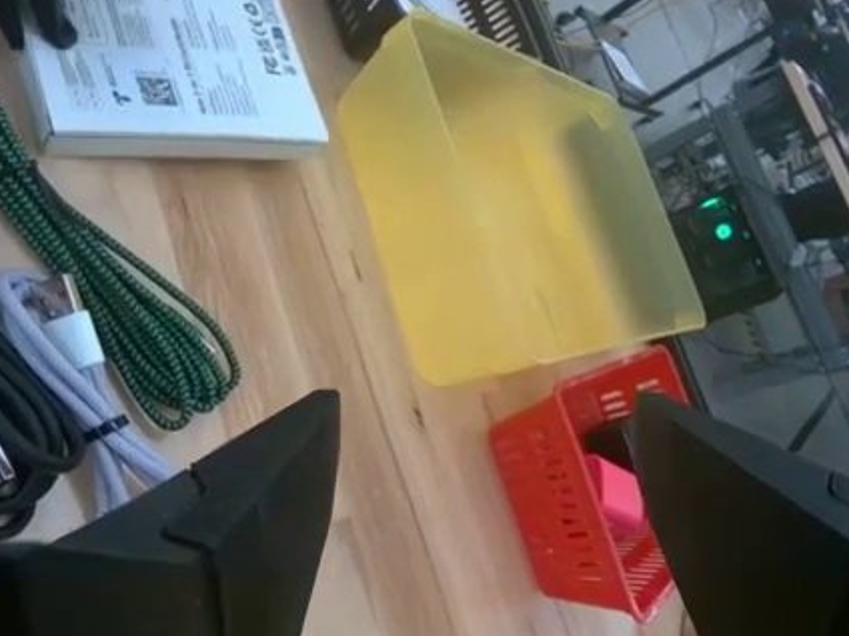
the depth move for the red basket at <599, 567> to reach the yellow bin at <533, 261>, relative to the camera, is farther
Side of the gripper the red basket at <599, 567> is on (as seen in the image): right
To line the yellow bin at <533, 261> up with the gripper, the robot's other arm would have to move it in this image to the left.
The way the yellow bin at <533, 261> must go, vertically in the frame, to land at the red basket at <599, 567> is down.
